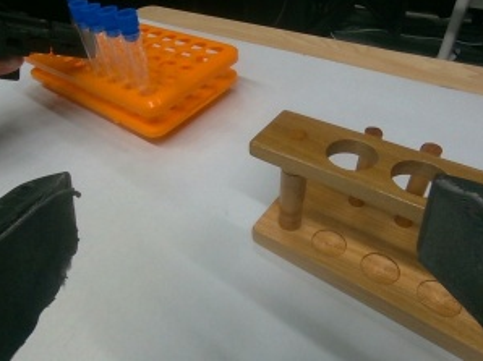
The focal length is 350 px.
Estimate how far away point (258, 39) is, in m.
0.512
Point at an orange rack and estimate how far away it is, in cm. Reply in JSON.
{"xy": [190, 60], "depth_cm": 33.8}
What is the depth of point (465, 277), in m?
0.074
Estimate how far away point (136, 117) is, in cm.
31.6
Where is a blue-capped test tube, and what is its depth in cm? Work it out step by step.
Position in the image: (128, 18)
Opposite edges: (125, 8), (141, 87)
Size in the image = √((141 − 125)² + (87 − 8)²) = 81 px
Actual size ≈ 6.2 cm
Distance = focal length × actual size / size in the image = 350 × 6.2 / 81 = 26.8 cm
